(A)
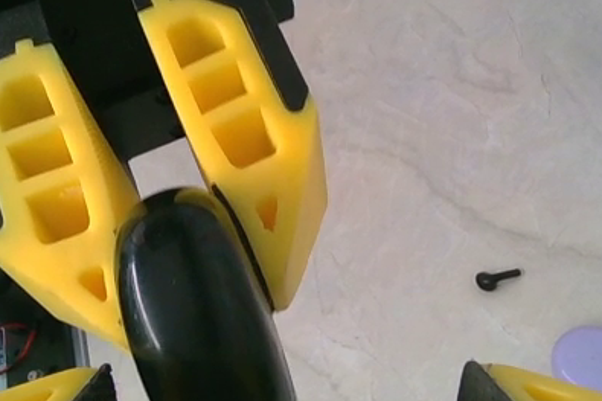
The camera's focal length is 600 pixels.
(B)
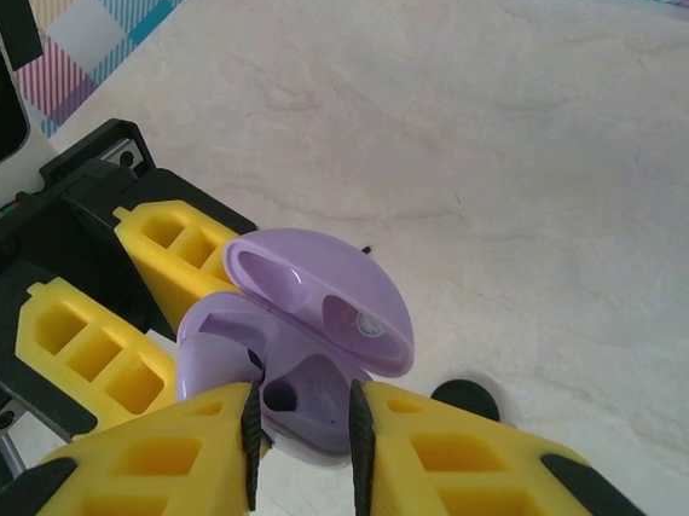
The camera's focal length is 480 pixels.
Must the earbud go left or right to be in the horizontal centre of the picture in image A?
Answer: left
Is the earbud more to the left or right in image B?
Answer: left
